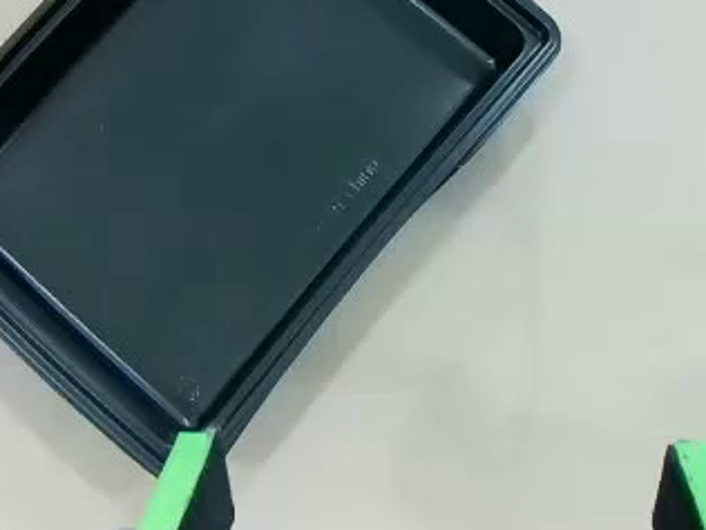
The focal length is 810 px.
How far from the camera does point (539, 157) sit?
10.79 inches

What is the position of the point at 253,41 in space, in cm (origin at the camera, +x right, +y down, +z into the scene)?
(-3.6, -7.8, 27.2)

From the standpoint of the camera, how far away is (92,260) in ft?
0.855

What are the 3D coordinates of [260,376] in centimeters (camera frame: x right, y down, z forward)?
(-2.8, 3.3, 23.6)

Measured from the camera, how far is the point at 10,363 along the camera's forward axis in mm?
256

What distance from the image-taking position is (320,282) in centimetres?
24.3

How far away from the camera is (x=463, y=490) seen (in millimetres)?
259

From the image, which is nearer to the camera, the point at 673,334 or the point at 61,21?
the point at 61,21

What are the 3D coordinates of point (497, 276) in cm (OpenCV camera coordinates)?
(4.9, 0.4, 26.8)

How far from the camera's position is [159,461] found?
0.734 ft

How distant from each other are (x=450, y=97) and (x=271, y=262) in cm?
8.4

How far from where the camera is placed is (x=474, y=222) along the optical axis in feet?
0.886

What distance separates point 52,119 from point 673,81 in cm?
22.8

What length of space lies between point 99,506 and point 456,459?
12.1 centimetres

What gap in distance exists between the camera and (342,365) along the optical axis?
262 mm

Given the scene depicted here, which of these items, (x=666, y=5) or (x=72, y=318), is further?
(x=666, y=5)

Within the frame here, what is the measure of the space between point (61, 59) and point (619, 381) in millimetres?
223

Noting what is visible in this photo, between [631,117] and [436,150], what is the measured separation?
0.086m

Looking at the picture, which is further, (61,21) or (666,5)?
(666,5)

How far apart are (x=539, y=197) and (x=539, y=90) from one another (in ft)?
0.131

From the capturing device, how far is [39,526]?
250 mm
